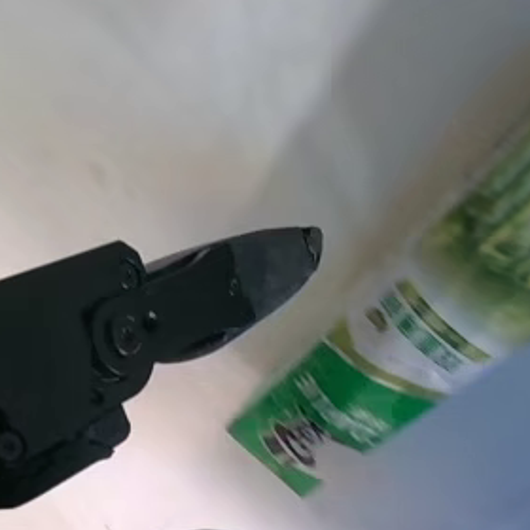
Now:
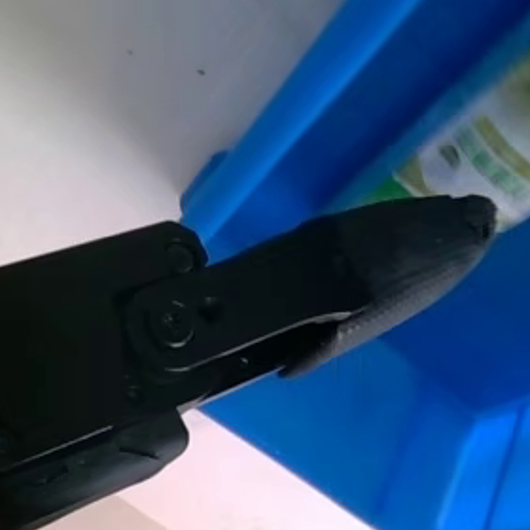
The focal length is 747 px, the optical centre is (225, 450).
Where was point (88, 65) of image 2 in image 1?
[334, 516]
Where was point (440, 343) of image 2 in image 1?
out of view
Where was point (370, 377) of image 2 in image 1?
out of view
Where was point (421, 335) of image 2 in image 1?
out of view
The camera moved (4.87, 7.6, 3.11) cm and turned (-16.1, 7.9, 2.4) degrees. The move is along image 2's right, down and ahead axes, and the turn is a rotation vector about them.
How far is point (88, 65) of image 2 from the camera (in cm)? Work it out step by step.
Match in image 1: (334, 516)
Lens distortion: small
Without the rotation = (334, 516) rotated by (16.1, -7.9, -2.4) degrees = (229, 302)
Disparity in y = 302 - 65 = 237 px
Pixels from centre = 302 - 450 = -148 px
Depth = (focal length * move down - pixels from centre * move ahead) / disparity = (747 * 7.6 - (-148) * 3.11) / 237 = (5677.2 - (-460.28)) / 237 = 6137.48 / 237 = 25.9 cm
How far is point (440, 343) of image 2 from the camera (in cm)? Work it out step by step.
Match in image 1: out of view, so can't triangulate
Depth by eye ~ 29.8 cm
